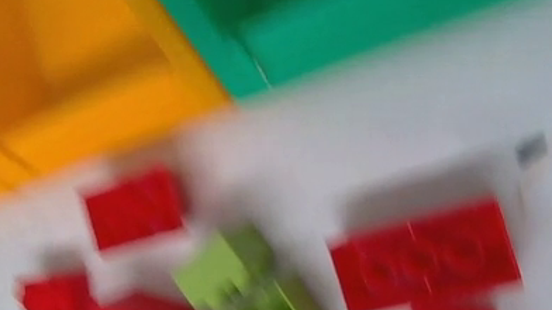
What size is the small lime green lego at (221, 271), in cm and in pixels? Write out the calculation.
Actual size ≈ 4.3 cm
Edge pixels: (189, 302), (261, 235)
Size in pixels = √((261 − 189)² + (302 − 235)²) = 98 px
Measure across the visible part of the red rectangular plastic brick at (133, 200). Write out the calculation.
Actual size ≈ 2.8 cm
Edge pixels: (127, 179), (144, 238)
Size in pixels = √((144 − 127)² + (238 − 179)²) = 61 px
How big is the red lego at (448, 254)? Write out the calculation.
Actual size ≈ 6.3 cm
Edge pixels: (340, 284), (509, 238)
Size in pixels = √((509 − 340)² + (284 − 238)²) = 175 px
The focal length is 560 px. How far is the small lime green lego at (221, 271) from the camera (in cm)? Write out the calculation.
Depth = focal length × actual size ÷ size in pixels = 560 × 4.3 ÷ 98 = 24.6 cm
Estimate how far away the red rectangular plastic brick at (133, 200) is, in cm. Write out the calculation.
Depth = focal length × actual size ÷ size in pixels = 560 × 2.8 ÷ 61 = 25.7 cm
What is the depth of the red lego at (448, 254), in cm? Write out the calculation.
Depth = focal length × actual size ÷ size in pixels = 560 × 6.3 ÷ 175 = 20.2 cm
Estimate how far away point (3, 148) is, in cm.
24.3
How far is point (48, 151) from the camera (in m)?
0.24
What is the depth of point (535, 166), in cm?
20.5
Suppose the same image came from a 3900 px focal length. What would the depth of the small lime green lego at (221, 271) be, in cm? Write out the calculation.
Depth = focal length × actual size ÷ size in pixels = 3900 × 4.3 ÷ 98 = 171.1 cm
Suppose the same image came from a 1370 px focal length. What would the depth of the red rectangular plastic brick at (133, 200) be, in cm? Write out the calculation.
Depth = focal length × actual size ÷ size in pixels = 1370 × 2.8 ÷ 61 = 62.9 cm
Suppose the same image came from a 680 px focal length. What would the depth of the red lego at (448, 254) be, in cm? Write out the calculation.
Depth = focal length × actual size ÷ size in pixels = 680 × 6.3 ÷ 175 = 24.5 cm
